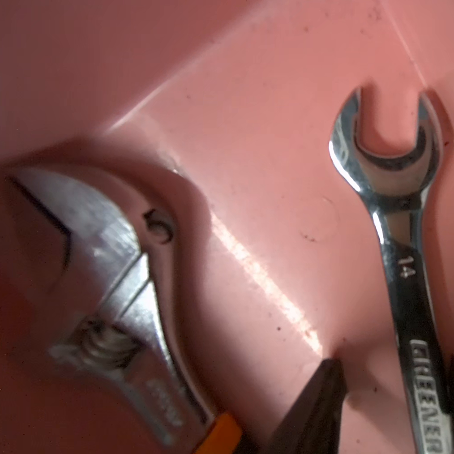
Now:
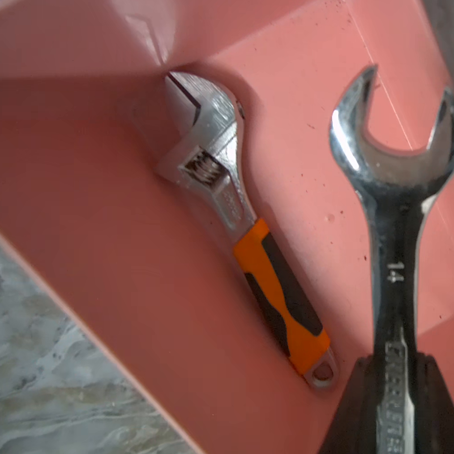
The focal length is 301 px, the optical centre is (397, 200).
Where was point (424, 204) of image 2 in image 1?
moved
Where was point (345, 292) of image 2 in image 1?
out of view
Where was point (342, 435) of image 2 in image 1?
on the gripper
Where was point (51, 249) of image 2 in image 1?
out of view
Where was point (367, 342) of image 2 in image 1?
out of view
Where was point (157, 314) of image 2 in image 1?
out of view
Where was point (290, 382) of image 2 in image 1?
out of view
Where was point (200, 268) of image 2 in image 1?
out of view
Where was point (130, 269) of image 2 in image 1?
out of view
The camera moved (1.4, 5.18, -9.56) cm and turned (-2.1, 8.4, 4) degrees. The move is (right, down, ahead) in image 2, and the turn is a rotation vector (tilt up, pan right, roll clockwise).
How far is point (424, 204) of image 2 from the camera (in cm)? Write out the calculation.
Same point in image 1: it moved, so can't triangulate
Depth by eye ≈ 7.5 cm
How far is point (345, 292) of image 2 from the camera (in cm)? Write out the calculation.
Same point in image 1: out of view, so can't triangulate
Depth by eye ≈ 20.6 cm
